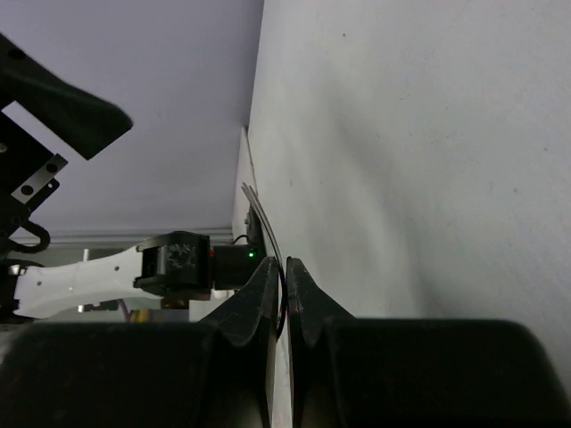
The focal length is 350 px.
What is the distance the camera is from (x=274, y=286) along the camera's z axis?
0.107 metres

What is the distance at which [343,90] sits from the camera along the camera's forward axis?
0.225 m

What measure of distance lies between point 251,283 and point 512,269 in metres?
0.079

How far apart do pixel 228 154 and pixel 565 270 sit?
0.663 meters

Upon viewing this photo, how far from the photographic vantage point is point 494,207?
4.37 inches

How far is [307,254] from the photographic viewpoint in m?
0.300

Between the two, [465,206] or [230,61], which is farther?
[230,61]

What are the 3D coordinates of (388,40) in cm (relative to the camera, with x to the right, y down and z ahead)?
(5.2, -8.5, 17.2)

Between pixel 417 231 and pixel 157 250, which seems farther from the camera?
pixel 157 250

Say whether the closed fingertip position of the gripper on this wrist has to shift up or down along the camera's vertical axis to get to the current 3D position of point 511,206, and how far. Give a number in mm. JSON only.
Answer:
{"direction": "up", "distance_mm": 23}

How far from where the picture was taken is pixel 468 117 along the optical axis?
0.398ft

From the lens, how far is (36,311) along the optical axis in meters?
0.461

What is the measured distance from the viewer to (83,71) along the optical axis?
55.1 cm

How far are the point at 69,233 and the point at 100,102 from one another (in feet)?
2.455

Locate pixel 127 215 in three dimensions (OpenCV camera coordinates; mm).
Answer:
(-352, 6, 794)

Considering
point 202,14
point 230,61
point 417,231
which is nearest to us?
point 417,231

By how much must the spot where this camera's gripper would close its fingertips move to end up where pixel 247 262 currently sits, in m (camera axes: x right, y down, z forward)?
(-0.046, 0.045, 0.318)

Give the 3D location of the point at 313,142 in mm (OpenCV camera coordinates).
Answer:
(25, -57, 283)

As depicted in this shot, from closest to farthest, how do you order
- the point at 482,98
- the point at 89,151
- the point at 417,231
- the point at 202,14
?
1. the point at 482,98
2. the point at 417,231
3. the point at 89,151
4. the point at 202,14

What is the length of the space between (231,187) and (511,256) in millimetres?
706

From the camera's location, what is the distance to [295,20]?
1.089ft

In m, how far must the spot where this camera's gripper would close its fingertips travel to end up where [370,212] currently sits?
0.067

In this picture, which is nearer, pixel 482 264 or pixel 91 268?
pixel 482 264

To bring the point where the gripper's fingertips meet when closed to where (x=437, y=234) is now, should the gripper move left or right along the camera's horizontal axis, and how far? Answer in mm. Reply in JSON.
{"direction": "right", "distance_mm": 61}

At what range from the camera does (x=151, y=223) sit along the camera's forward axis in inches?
32.56

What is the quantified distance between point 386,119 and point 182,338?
0.164m

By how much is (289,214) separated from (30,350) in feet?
1.067
